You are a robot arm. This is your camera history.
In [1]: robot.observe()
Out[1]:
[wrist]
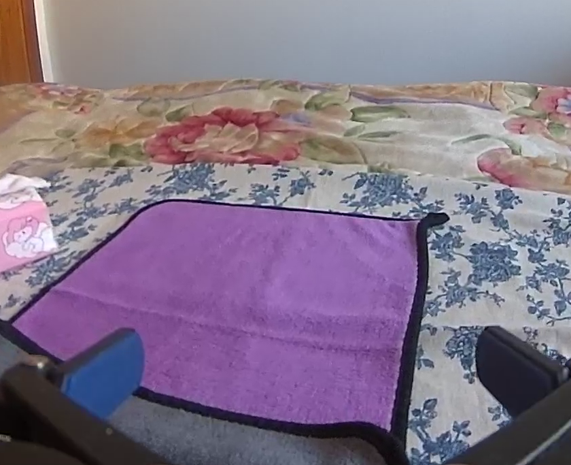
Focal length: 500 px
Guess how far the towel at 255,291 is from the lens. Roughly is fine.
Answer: 38 cm or so.
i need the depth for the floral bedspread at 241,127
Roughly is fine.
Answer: I'd say 83 cm.
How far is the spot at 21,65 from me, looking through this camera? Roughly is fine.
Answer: Maybe 179 cm.
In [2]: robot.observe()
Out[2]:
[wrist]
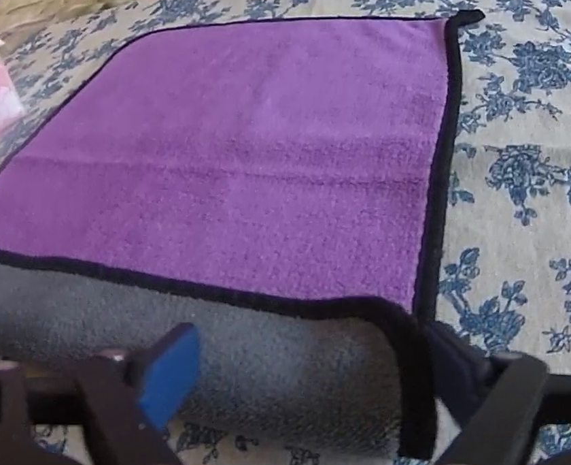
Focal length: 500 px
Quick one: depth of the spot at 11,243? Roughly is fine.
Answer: It's about 26 cm away.
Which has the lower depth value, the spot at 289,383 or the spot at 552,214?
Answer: The spot at 289,383 is in front.
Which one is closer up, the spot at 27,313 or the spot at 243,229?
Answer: The spot at 27,313 is nearer.
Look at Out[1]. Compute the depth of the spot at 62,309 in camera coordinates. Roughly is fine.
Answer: 36 cm.
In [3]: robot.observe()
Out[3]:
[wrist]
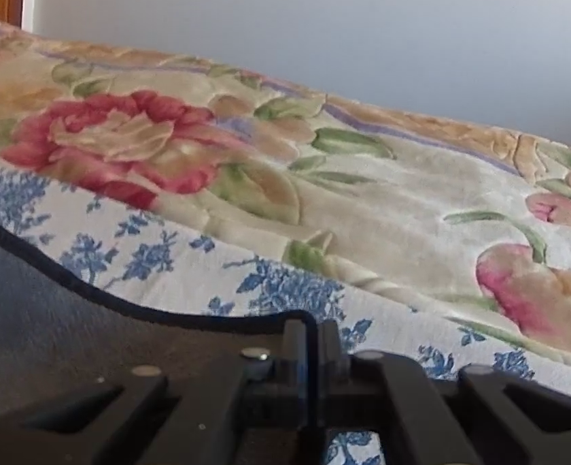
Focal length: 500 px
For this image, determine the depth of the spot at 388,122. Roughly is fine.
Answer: That's 64 cm.
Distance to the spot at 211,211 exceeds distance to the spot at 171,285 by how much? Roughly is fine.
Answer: Approximately 13 cm.
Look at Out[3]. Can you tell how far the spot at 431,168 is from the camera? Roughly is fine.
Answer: 56 cm, roughly.
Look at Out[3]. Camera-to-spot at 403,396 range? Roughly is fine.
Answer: Somewhere near 8 cm.
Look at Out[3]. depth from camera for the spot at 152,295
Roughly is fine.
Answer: Close to 28 cm.
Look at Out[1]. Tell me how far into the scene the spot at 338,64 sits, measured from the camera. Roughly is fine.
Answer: Depth: 168 cm.
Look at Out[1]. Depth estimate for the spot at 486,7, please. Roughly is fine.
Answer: Roughly 145 cm.
